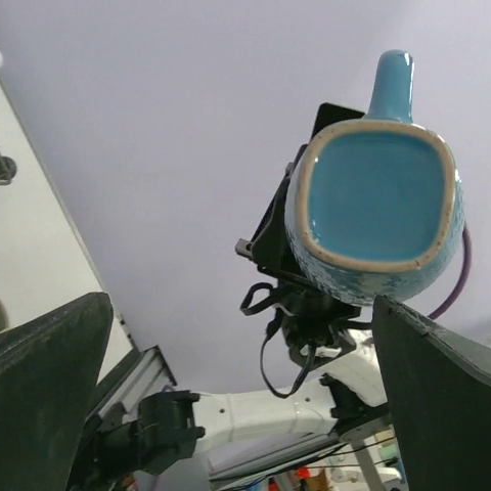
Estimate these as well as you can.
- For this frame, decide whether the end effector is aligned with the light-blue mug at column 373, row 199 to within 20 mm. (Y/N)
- N.
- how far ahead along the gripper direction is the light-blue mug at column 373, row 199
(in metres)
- ~0.021 m.
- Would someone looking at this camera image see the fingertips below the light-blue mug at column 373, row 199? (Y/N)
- Y.
